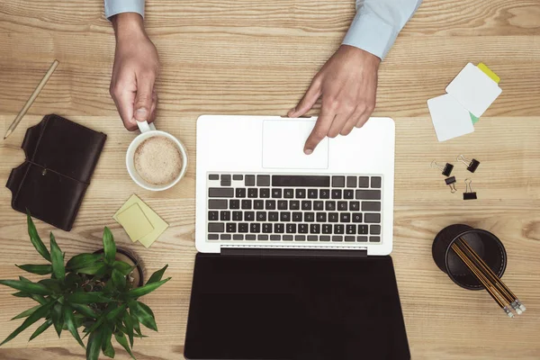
Judging from the image, the yellow sticky note at (149,217) is about 3.2 in long.
The yellow sticky note at (149,217) sits 37.7 in from the camera.
From the image, the width of the brown leather notebook at (55,170) is estimated at 4.3 in.
The breadth of the black pencil holder at (477,244) is about 3.9 in.
